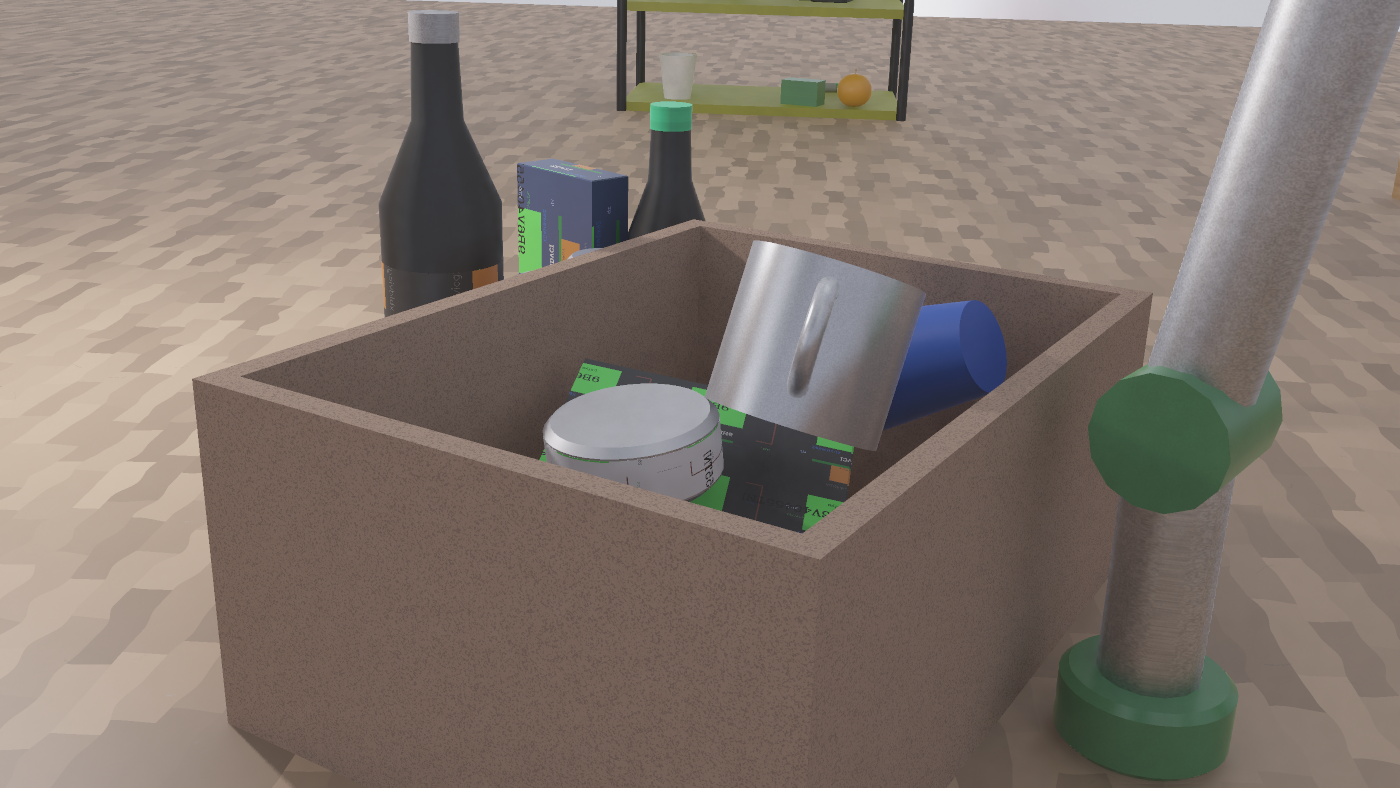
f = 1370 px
Give me the range from the camera to the can seen at (x=640, y=438). Answer in centimeters. Use a full sentence. -> Judging by eye, the can seen at (x=640, y=438) is 63.0 cm from the camera.
which is deeper the surface at (x=1163, y=251) or the mug seen at (x=845, y=355)
Use a full sentence. -> Comparing how far the surface at (x=1163, y=251) and the mug seen at (x=845, y=355) are from the camera, the farther is the surface at (x=1163, y=251).
What's the z-distance of the surface at (x=583, y=666) from the camera, in centimeters? Use a full sentence. -> Relative to the camera, the surface at (x=583, y=666) sits at a depth of 50.7 cm.
Camera-to-surface at (x=207, y=659) range, in centimeters? Use a full sentence. -> The camera's distance to the surface at (x=207, y=659) comes out to 69.4 cm.
Where along the depth axis is the surface at (x=1040, y=645), counting from the camera, in centimeters? Use a full sentence. -> The camera is separated from the surface at (x=1040, y=645) by 70.1 cm.
Compute the depth of the surface at (x=1291, y=193) in camera coordinates. Answer in centimeters. Use a full sentence. -> From where the picture was taken, the surface at (x=1291, y=193) is about 52.8 cm away.
What's the depth to the surface at (x=351, y=422), in centimeters? Use a full sentence. -> Judging by eye, the surface at (x=351, y=422) is 54.1 cm from the camera.
